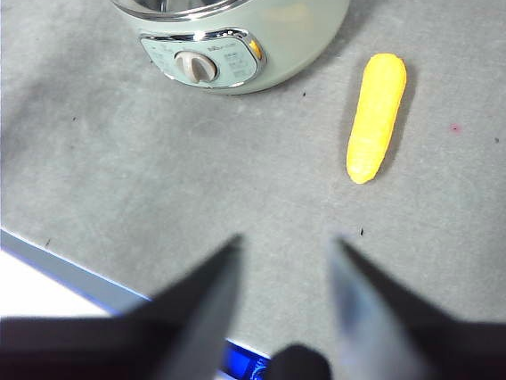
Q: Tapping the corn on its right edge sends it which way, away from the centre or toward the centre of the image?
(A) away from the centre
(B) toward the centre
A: (B)
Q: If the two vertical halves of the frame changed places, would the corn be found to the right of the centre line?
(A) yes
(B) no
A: (B)
